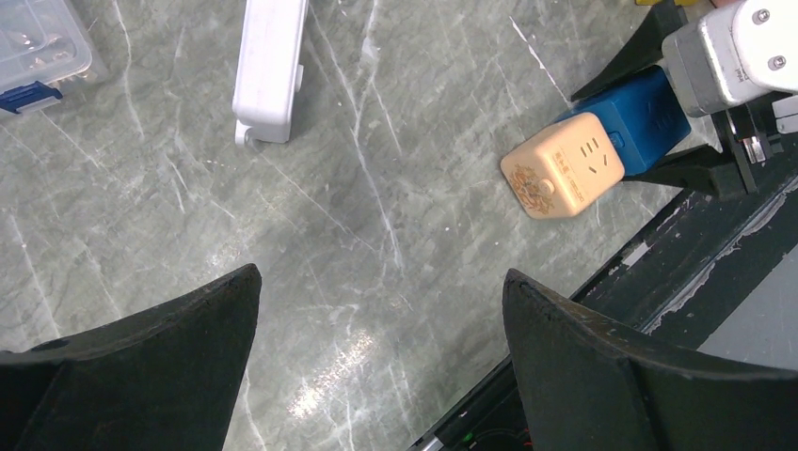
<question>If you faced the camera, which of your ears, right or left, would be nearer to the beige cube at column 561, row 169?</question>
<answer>left</answer>
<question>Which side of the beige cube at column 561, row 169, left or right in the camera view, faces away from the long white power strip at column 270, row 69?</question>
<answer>right</answer>
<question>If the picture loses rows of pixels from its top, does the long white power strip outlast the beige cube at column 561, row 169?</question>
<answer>no</answer>
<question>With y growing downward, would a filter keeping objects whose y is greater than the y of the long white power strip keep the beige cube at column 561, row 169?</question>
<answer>yes</answer>
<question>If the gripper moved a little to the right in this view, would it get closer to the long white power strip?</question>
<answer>no</answer>
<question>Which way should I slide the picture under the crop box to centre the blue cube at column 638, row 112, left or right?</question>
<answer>left</answer>
